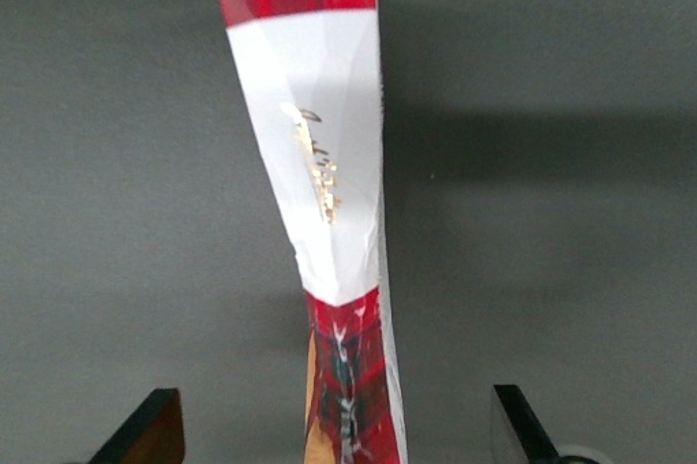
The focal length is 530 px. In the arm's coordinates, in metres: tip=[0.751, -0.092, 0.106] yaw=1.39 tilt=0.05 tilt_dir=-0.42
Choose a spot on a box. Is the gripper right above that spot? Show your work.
Box: pixel (321, 217)
Going straight down, the gripper lands at: (332, 392)
Error right in the picture ≈ 0.000 m
Error up in the picture ≈ 0.059 m
Picture right, in the arm's axes = (cos(yaw), sin(yaw)) = (cos(1.39), sin(1.39)) = (0.180, 0.984)
Picture up, in the arm's axes = (-sin(yaw), cos(yaw)) = (-0.984, 0.180)
Move = error right · picture right + error up · picture up = 0.000 · (0.180, 0.984) + 0.059 · (-0.984, 0.180) = (-0.058, 0.011) m
Target = tip + move = (0.751, -0.092) + (-0.058, 0.011) = (0.693, -0.081) m
Length of the move = √((-0.058)² + 0.011²) = 0.059 m
Lined up (within 0.02 m)? 0.059 ≥ 0.02, so no
